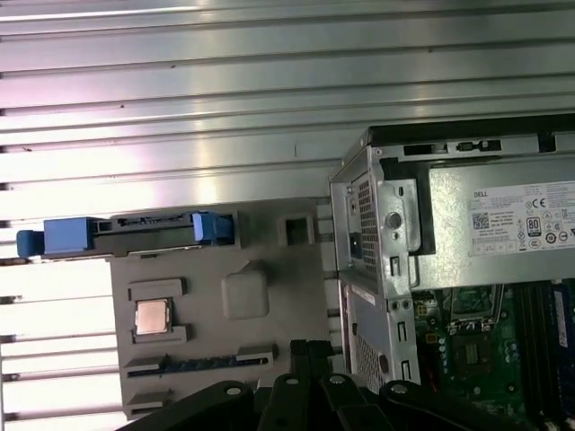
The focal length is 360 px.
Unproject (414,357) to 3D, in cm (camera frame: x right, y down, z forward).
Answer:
(7.5, 8.0, 20.6)

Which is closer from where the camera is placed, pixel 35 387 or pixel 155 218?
pixel 155 218

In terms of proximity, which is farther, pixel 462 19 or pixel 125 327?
pixel 462 19

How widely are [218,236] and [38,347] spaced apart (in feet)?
0.851

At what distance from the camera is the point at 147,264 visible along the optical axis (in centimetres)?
36.6

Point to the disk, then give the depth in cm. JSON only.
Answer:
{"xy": [145, 224], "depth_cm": 22.2}

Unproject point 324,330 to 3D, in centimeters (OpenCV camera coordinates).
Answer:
(4.1, 11.6, 37.0)

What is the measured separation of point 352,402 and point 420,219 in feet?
0.455

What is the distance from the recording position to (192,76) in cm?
38.6

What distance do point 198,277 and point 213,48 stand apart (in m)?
0.248

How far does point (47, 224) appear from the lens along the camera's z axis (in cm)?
21.5

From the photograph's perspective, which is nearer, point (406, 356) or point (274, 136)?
point (406, 356)

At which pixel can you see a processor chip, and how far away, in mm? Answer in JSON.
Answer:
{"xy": [152, 317], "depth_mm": 355}

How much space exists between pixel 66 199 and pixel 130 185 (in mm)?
70

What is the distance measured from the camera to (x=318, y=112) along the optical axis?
38.7 cm

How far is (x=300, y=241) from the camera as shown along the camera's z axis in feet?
1.189

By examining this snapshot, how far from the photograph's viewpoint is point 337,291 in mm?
376

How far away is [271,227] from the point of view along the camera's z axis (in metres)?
0.372

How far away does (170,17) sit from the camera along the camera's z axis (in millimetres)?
389
